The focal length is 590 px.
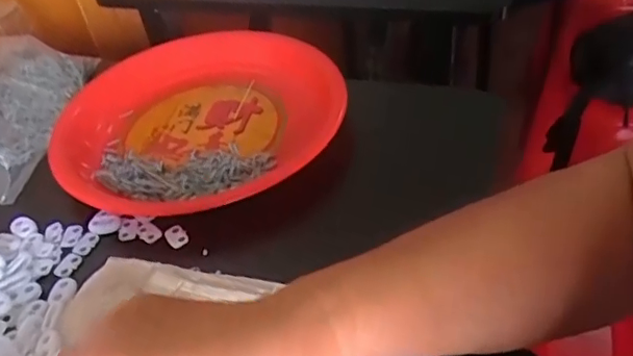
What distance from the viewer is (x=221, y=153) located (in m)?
0.452

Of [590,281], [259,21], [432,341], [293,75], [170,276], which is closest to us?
[432,341]

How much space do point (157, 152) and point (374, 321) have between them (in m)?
0.276

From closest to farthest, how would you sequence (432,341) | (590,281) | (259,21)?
1. (432,341)
2. (590,281)
3. (259,21)

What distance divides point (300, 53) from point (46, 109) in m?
0.222

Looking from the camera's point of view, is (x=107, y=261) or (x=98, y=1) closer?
(x=107, y=261)

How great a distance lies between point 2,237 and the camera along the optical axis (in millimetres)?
409

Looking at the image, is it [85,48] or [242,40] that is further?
[85,48]

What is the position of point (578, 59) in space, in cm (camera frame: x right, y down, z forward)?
(43.0, -19.4, 96.2)

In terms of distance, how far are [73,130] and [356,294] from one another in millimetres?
282

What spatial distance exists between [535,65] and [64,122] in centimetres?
116.9

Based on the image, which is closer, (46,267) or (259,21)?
(46,267)

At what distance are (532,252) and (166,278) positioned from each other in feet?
0.710

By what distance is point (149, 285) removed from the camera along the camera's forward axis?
36.5 centimetres

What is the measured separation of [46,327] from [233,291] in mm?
111

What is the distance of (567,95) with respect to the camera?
4.732 feet

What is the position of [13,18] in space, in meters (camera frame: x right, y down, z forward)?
(-0.286, -0.151, 0.555)

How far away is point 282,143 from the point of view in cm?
46.3

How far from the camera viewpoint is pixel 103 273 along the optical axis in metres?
0.379

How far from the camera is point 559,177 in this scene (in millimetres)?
342

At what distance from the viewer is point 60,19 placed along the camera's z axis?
0.707 meters

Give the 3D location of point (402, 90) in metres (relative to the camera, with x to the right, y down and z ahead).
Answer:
(0.073, -0.074, 0.496)

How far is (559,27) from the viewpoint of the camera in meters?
1.279
